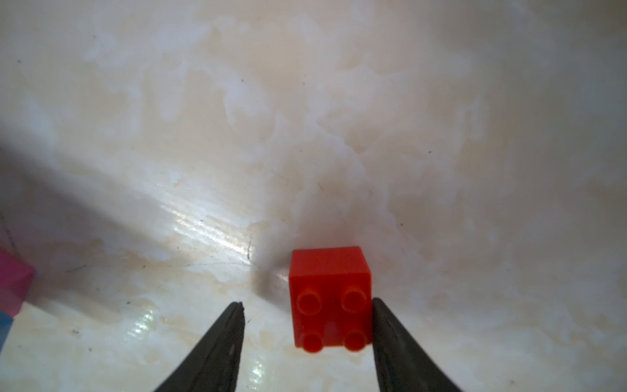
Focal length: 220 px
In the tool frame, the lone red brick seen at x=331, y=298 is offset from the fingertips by 0.9 centimeters to the right, 1.5 centimeters up and 0.4 centimeters back.
